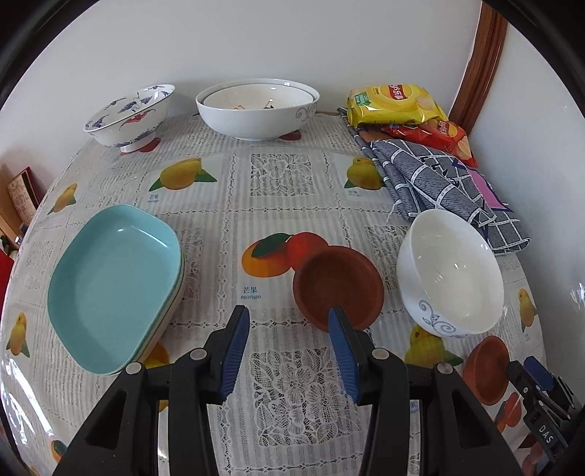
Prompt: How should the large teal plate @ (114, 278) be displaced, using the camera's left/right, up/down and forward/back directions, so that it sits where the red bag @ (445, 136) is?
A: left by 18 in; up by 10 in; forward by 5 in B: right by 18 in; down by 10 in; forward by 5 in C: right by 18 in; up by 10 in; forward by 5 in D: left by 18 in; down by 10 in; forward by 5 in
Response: C

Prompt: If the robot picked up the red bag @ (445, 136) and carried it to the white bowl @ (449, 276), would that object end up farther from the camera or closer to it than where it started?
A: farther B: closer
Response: B

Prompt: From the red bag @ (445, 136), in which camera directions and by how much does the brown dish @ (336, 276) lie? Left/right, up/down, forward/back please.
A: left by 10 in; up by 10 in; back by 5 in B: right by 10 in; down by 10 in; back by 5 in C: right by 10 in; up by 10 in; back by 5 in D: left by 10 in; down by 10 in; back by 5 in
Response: D

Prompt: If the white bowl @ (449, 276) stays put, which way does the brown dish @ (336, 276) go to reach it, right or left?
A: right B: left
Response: A

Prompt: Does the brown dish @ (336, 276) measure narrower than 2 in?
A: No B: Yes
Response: A

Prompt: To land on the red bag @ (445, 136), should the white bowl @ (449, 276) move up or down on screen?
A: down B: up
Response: B

